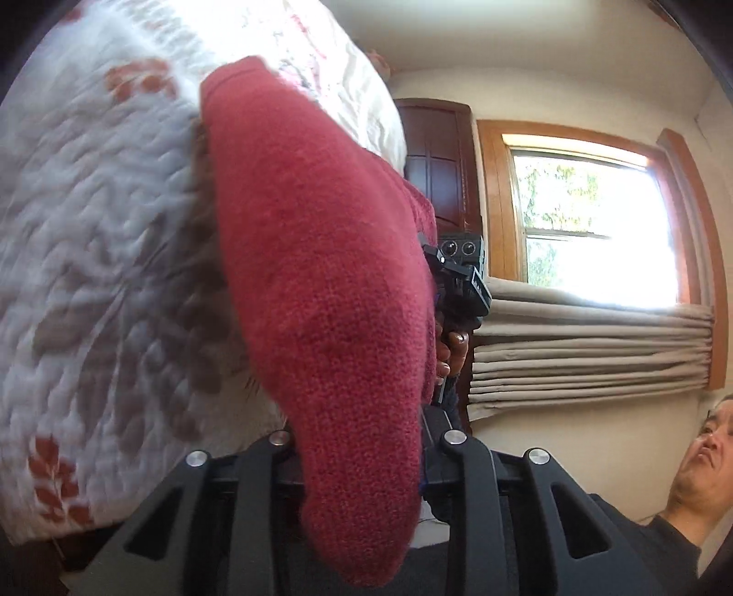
I'd like the distance from the camera to pixel 531,236. Measure in m. Digits only.

1.238

Give me the depth of pixel 509,92. Measure in m. Digits only.

1.194

How far from pixel 478,381 is pixel 472,363, in m? Digits only.

0.078

How far into the scene is pixel 528,278, counting from the camera, in m? Digits only.

1.237

How far apart are pixel 531,236 and pixel 528,278 in real space, point to point, in m? Digits only.

0.229

Say whether pixel 472,363 is located less than 2 metres from the camera that shot this.

Yes

So how far is pixel 588,260 from pixel 509,92, in m? Digits only.

1.145

